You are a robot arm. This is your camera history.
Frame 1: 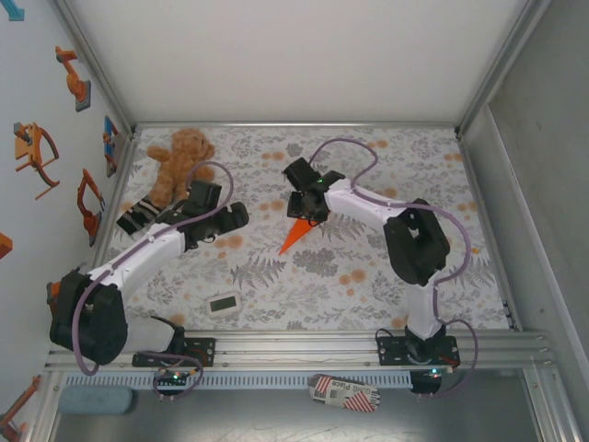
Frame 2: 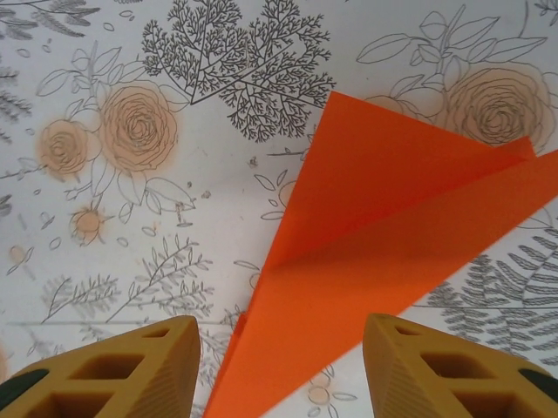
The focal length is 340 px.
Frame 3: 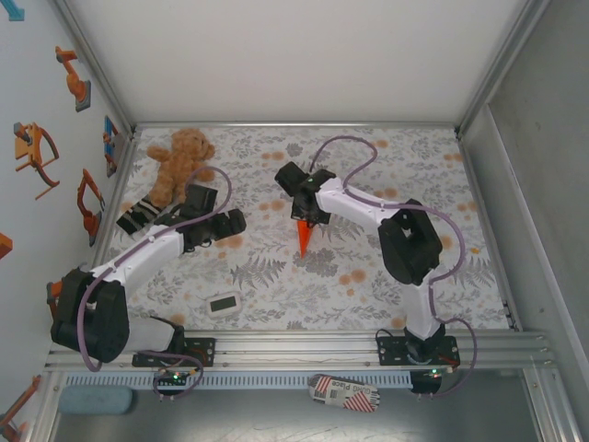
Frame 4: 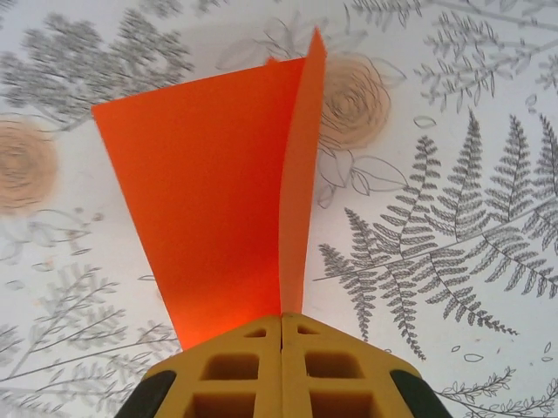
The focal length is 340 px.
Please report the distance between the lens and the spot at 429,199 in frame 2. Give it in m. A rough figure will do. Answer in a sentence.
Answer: The picture puts the spot at 429,199 in frame 2 at a depth of 0.12 m.
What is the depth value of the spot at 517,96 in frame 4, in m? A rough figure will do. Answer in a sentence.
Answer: In camera coordinates, the spot at 517,96 in frame 4 has a depth of 0.15 m.
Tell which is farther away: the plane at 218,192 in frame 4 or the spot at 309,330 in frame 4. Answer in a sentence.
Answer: As for the plane at 218,192 in frame 4 and the spot at 309,330 in frame 4, the farther away is the plane at 218,192 in frame 4.
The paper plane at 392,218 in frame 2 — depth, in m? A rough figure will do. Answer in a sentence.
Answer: Relative to the camera, the paper plane at 392,218 in frame 2 sits at a depth of 0.13 m.
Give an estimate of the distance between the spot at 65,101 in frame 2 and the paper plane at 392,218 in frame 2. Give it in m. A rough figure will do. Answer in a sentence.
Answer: The real-world distance between the spot at 65,101 in frame 2 and the paper plane at 392,218 in frame 2 is approximately 0.16 m.
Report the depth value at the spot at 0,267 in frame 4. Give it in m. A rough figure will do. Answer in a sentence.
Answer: The spot at 0,267 in frame 4 is at a depth of 0.15 m.
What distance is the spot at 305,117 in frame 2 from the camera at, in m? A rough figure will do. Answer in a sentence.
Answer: Relative to the camera, the spot at 305,117 in frame 2 sits at a depth of 0.14 m.
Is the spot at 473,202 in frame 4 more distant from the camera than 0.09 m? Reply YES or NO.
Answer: YES
